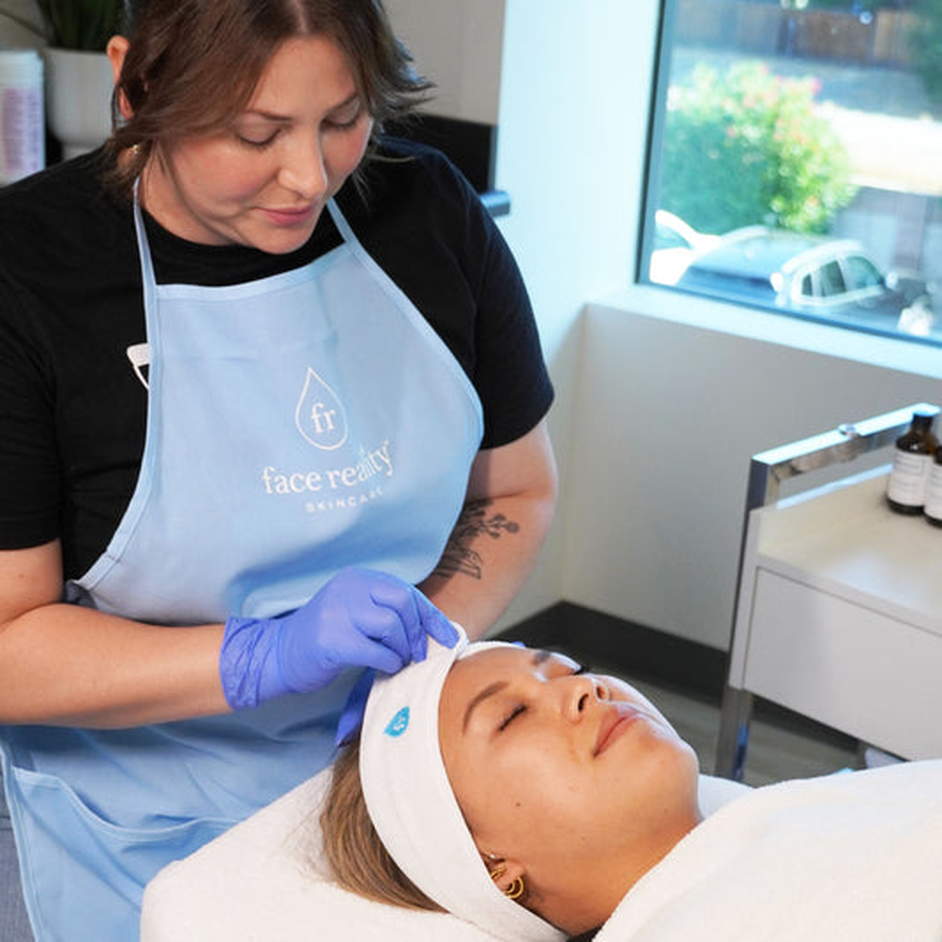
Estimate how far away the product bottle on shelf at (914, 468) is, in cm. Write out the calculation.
Edges: (924, 409), (902, 513)
True span ≈ 16.7 cm
Apparent span = √((924 − 902)² + (513 − 409)²) = 106 px
Focal length ≈ 1420 px
Distance from the camera = focal length × true span / apparent span = 1420 × 16.7 / 106 = 223.7 cm
